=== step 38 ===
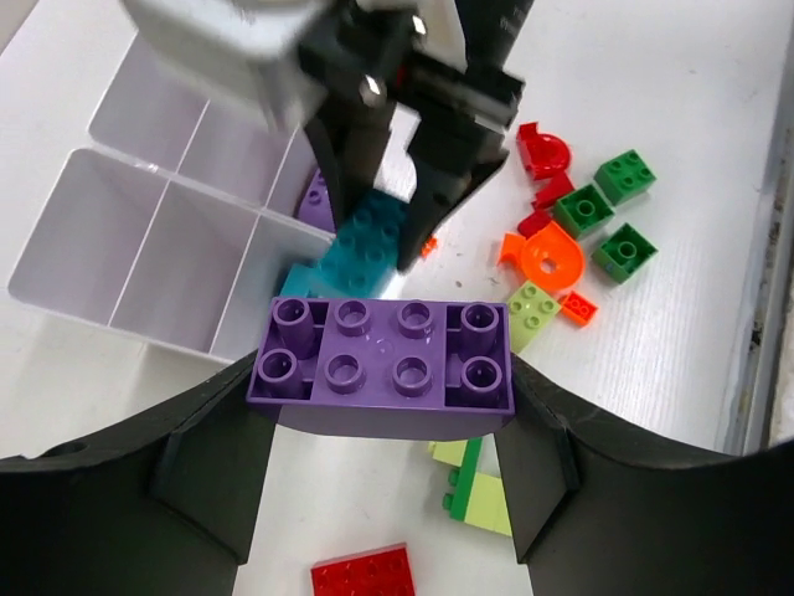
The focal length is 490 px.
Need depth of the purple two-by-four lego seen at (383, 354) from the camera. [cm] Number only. 11.9
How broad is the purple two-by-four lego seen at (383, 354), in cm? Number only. 3.6
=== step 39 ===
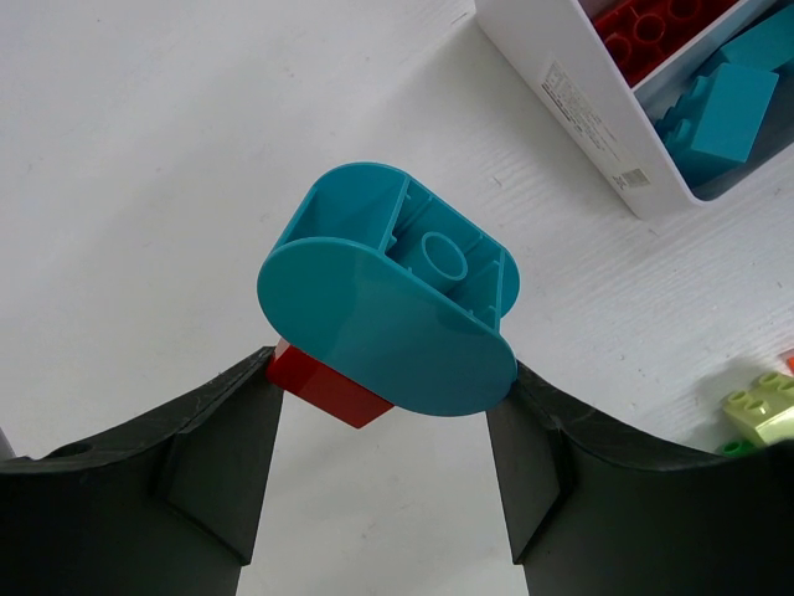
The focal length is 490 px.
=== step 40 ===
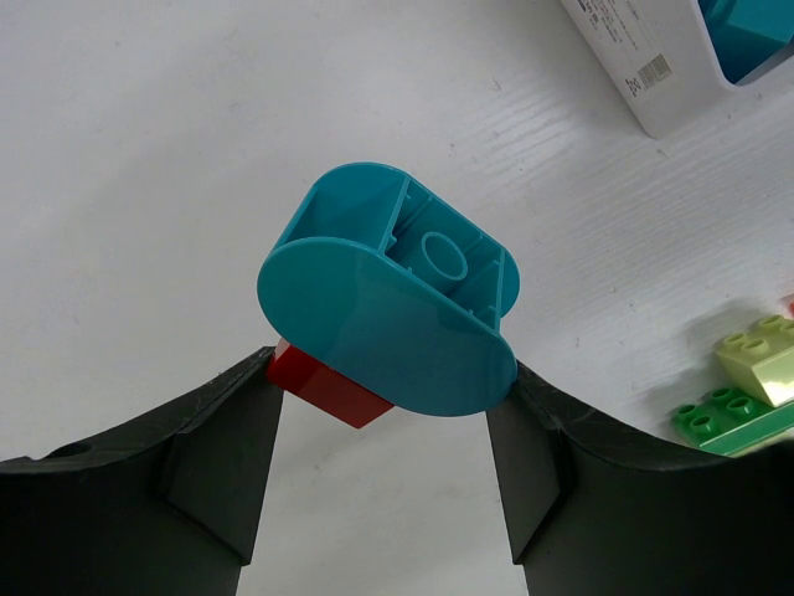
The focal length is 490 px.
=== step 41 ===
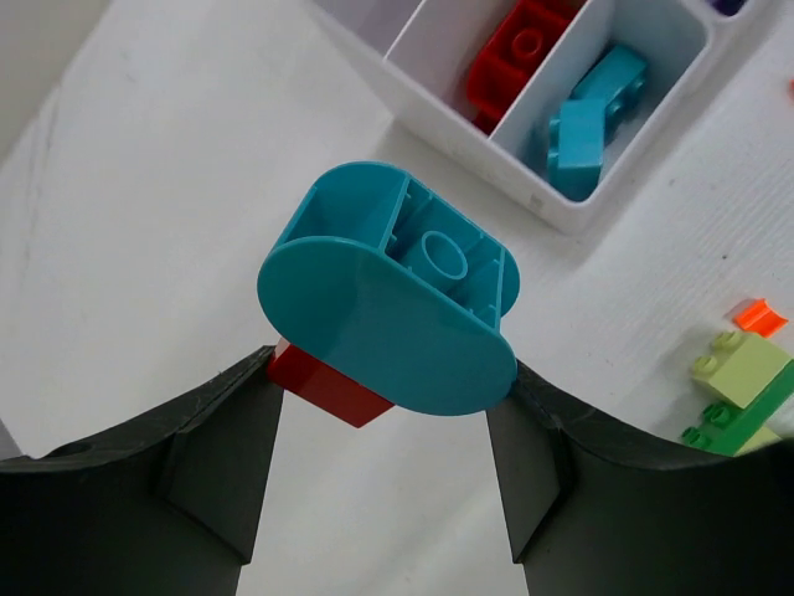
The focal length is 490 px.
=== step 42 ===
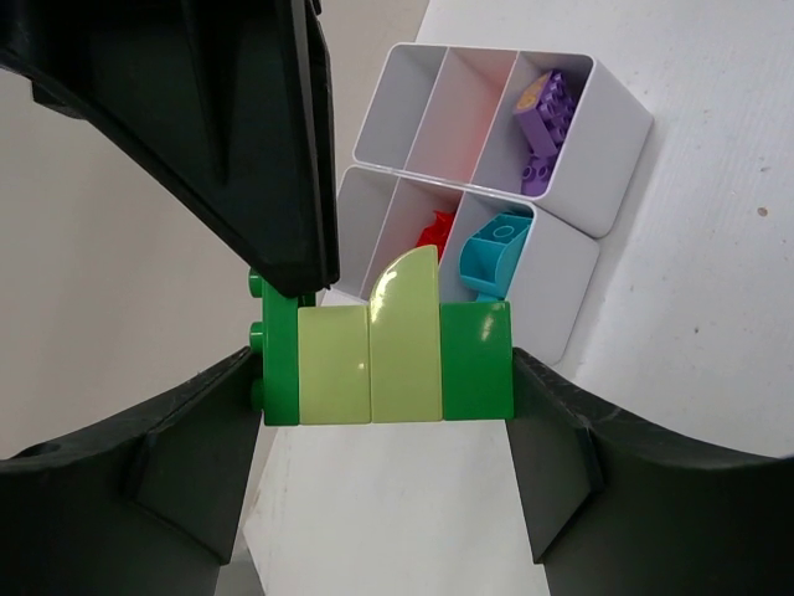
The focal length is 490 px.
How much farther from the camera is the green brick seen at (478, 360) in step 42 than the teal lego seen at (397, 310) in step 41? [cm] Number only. 2.7
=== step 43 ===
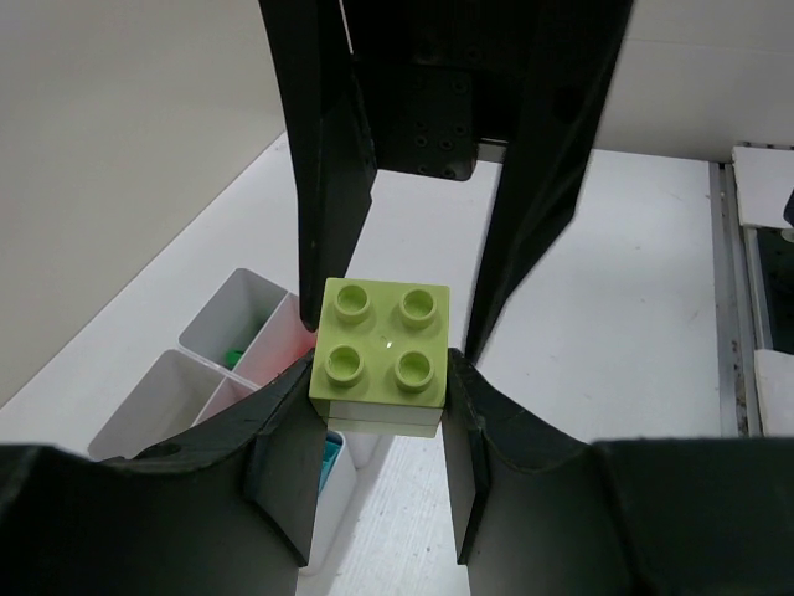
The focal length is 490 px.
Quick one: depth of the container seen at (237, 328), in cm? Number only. 44.9
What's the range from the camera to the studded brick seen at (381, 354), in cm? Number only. 11.4
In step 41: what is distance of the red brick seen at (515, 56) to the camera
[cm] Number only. 23.2
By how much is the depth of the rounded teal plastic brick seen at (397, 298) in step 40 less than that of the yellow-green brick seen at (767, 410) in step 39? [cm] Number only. 11.0
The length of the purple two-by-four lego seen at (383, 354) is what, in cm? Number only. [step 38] 6.3
